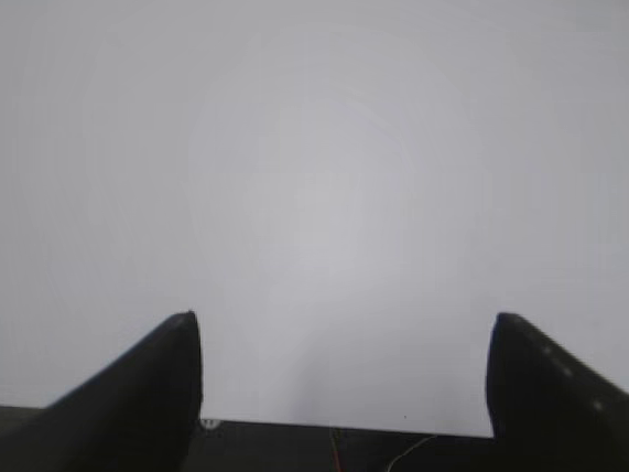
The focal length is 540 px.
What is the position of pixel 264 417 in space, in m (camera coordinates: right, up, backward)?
(-0.027, -0.100, -0.308)

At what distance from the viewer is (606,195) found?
31.5 cm

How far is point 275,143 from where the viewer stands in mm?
339

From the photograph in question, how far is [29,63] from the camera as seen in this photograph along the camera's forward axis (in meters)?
0.36

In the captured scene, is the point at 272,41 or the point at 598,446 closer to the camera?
the point at 598,446

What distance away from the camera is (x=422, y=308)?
31.1 centimetres

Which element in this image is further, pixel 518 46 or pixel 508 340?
pixel 518 46

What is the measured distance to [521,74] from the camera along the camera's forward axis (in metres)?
0.33

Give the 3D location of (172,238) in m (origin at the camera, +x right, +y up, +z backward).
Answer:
(-0.086, -0.001, -0.333)

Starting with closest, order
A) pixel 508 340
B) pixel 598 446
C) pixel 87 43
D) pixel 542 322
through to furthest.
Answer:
pixel 598 446
pixel 508 340
pixel 542 322
pixel 87 43

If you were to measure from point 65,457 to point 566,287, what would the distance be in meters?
0.29

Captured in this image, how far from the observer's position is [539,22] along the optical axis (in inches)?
13.40

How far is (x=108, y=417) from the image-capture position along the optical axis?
0.265 feet

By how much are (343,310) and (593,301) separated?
0.14 m

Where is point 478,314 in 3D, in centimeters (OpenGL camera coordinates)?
(9.3, -4.5, -30.8)

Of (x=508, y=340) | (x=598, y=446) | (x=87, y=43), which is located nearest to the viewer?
(x=598, y=446)

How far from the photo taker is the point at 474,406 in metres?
0.30

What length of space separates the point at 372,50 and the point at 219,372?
221mm

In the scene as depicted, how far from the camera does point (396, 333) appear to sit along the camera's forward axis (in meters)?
0.31

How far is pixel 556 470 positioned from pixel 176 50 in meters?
0.34

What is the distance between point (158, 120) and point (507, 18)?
0.771ft

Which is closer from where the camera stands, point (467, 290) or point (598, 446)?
point (598, 446)
